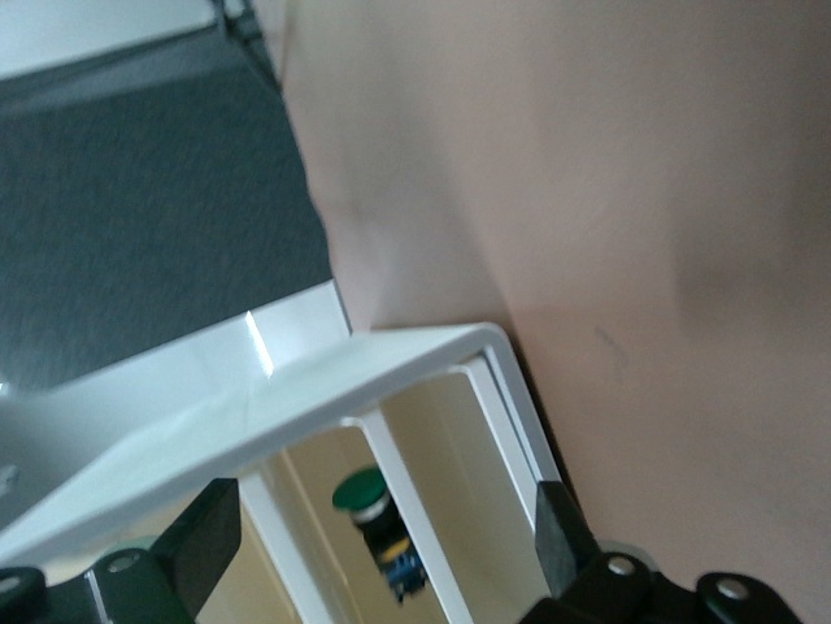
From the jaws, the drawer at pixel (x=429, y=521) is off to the right as seen in the photo.
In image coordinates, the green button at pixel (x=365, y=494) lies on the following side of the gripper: left.
